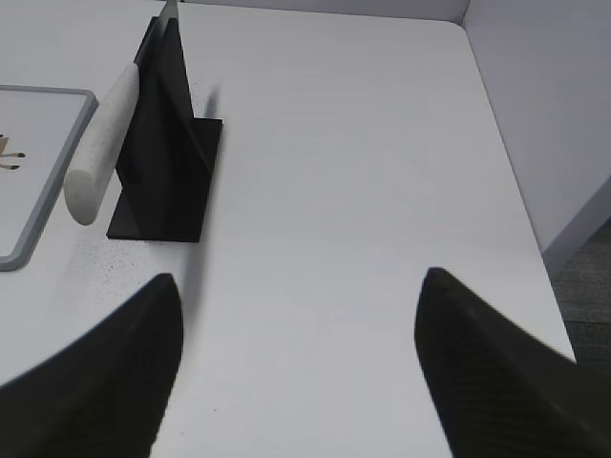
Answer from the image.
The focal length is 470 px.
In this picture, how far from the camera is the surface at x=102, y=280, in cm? 37.8 centimetres
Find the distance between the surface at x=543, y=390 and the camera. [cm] 7.0 centimetres
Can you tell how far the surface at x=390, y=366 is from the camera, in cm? 34.7 centimetres
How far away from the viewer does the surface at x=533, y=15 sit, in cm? 45.3 centimetres
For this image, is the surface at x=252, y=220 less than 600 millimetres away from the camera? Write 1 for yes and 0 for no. 1
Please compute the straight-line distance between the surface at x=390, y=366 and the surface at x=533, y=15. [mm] 356 millimetres
